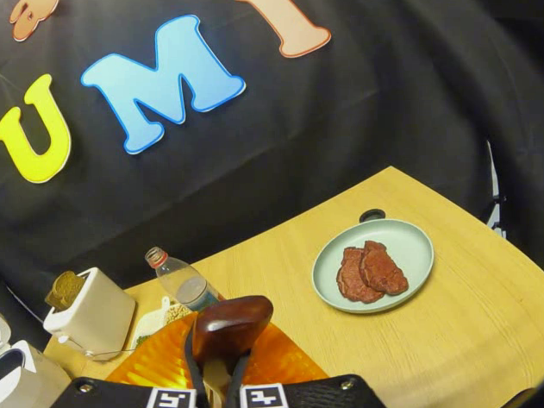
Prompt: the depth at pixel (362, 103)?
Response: Its depth is about 0.72 metres.

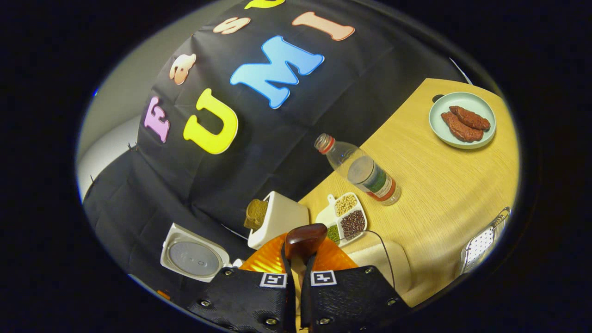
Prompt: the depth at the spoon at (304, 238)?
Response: Its depth is about 0.09 metres.

